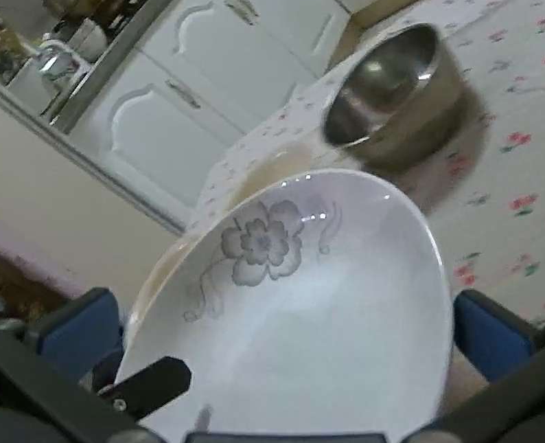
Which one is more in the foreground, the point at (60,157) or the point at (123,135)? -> The point at (60,157).
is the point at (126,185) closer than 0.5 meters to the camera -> no
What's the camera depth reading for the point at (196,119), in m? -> Somewhere near 1.41 meters.
